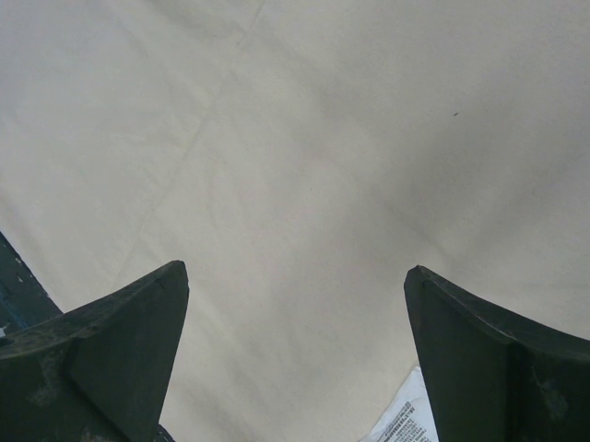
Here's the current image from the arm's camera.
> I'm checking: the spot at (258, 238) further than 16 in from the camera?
no
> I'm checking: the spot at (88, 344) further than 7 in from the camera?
no
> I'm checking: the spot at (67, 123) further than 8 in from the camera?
yes
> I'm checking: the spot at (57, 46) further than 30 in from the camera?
no
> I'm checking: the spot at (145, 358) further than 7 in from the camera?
no
